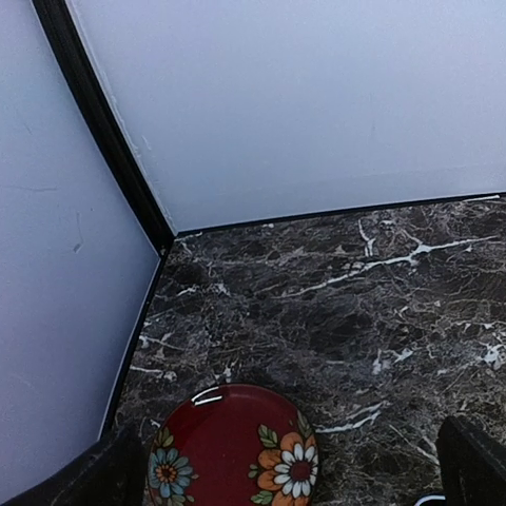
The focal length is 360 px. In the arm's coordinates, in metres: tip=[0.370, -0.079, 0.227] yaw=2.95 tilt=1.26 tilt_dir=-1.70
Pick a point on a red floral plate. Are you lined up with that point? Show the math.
Red floral plate: pixel (232, 448)
Spot straight below the gripper: below the picture
Error right in the picture ≈ -0.093 m
Error up in the picture ≈ 0.069 m
Picture right, in the arm's axes = (cos(yaw), sin(yaw)) = (cos(2.95), sin(2.95)) = (-0.982, 0.190)
Picture up, in the arm's axes = (-sin(yaw), cos(yaw)) = (-0.190, -0.982)
Move = error right · picture right + error up · picture up = -0.093 · (-0.982, 0.190) + 0.069 · (-0.190, -0.982) = (0.078, -0.085) m
Target = tip + move = (0.370, -0.079) + (0.078, -0.085) = (0.448, -0.164) m
Distance to move = √(0.078² + (-0.085)²) = 0.115 m
Lined up (within 0.02 m)? 0.115 ≥ 0.02, so no
